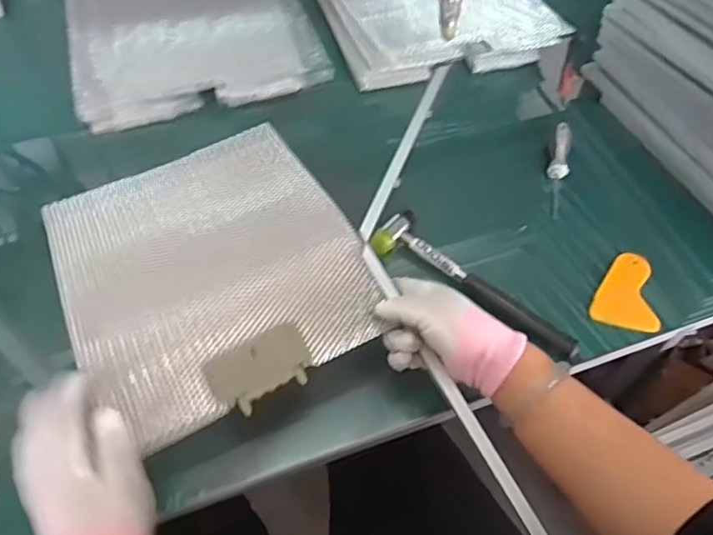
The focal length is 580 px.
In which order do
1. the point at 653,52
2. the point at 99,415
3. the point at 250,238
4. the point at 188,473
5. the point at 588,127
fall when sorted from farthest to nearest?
1. the point at 588,127
2. the point at 653,52
3. the point at 250,238
4. the point at 188,473
5. the point at 99,415

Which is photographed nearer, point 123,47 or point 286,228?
point 286,228

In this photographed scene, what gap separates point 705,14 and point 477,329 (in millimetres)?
436

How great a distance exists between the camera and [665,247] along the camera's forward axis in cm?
75.5

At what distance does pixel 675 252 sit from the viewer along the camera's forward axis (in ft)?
2.431

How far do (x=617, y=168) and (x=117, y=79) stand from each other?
67.5 cm

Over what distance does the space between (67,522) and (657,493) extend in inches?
16.58

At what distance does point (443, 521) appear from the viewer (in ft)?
2.402

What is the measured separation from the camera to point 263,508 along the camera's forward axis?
1142 mm

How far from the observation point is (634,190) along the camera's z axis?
2.586 ft

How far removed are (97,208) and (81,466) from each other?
0.319 meters

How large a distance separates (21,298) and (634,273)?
0.877 m

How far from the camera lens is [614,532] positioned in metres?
0.437

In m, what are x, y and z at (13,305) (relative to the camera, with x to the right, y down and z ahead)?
(-0.530, 0.059, 0.903)

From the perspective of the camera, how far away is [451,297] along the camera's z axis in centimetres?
51.8

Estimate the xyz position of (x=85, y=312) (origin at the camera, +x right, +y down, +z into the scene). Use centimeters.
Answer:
(-24.9, 4.1, 53.5)

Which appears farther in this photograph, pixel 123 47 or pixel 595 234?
pixel 595 234

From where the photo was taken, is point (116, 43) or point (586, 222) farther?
point (586, 222)

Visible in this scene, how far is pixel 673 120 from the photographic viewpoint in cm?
69.9

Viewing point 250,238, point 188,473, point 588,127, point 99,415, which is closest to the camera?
point 99,415

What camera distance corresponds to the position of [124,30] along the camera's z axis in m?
0.758

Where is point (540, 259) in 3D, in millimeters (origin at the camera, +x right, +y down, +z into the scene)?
(329, -14, 1031)

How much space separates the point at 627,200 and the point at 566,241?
0.500 ft
